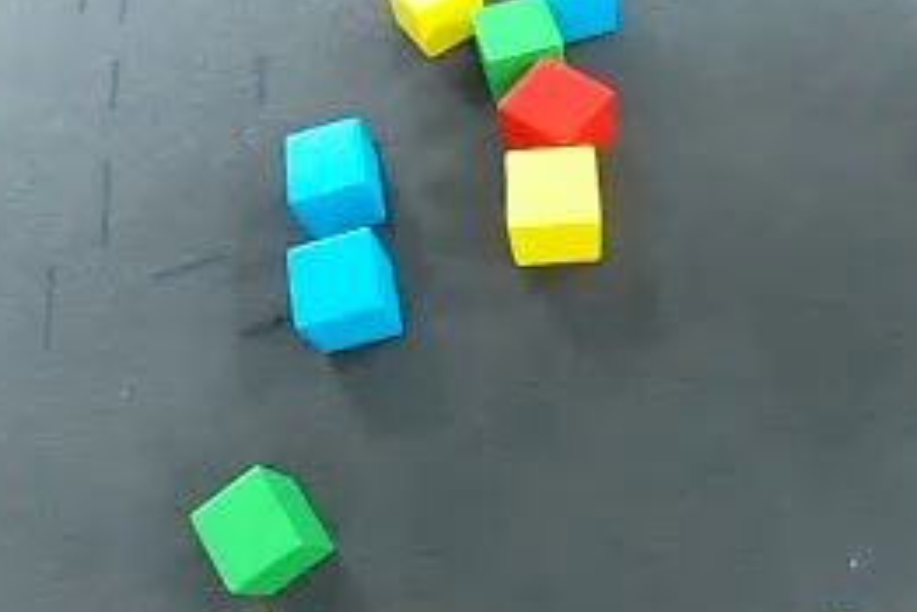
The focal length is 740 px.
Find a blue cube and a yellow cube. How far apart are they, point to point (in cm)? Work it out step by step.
Blue cube: pixel (337, 278), depth ≈ 23.5 cm
Yellow cube: pixel (554, 201), depth ≈ 23.6 cm
Gap across the image ≈ 7.5 cm
Depth gap = 23.6 − 23.5 = 0.1 cm
Total distance = √(gap across the image² + depth gap²) = √(7.5² + 0.1²) = 7.5 cm
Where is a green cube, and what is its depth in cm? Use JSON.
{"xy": [516, 33], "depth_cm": 25.9}
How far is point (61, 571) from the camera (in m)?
0.240
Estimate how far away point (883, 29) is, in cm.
28.8
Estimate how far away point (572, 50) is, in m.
0.291
